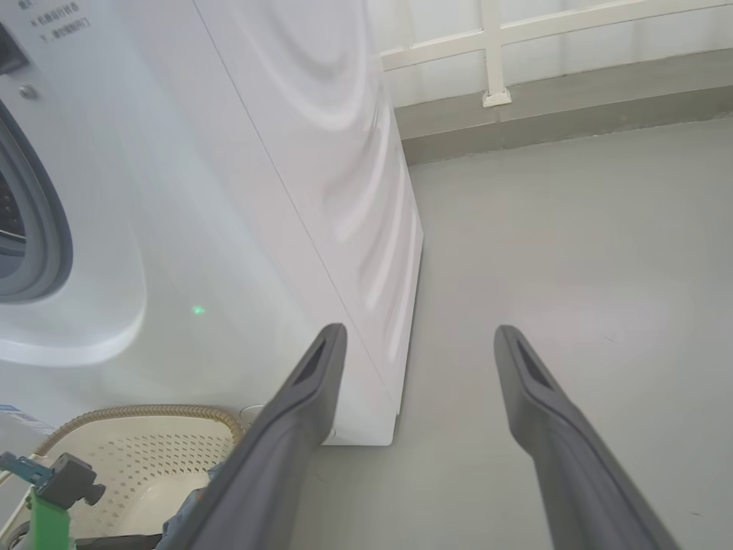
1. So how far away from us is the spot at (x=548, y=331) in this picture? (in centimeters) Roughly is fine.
Looks like 52 centimetres.
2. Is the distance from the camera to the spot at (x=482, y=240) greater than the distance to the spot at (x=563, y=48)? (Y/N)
N
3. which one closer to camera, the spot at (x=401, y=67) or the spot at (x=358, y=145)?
The spot at (x=358, y=145) is nearer the lens.
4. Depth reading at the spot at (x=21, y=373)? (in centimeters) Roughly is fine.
Roughly 46 centimetres.
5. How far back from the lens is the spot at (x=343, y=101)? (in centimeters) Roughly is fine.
Around 42 centimetres.
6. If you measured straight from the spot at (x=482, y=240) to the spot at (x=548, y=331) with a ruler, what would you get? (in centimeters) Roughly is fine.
27 centimetres
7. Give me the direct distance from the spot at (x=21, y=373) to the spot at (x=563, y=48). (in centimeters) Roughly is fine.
Looks like 130 centimetres.
